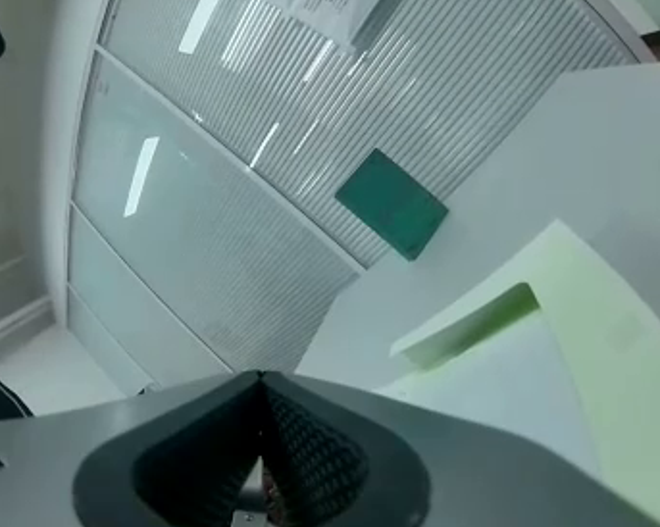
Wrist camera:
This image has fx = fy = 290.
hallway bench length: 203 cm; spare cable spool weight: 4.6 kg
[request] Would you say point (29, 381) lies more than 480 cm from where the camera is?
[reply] no
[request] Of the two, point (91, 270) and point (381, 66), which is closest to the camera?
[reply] point (381, 66)
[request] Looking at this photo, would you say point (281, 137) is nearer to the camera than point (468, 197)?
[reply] no
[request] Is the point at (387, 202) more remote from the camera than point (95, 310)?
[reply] no
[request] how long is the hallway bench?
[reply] the hallway bench is 203 cm long.
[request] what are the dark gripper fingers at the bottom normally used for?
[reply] grasping and holding things
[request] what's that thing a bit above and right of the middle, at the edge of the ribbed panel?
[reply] a flat dark green rectangle
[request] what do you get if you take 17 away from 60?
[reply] 60 minus 17 is 43.
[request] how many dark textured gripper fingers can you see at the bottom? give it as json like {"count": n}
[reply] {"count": 2}
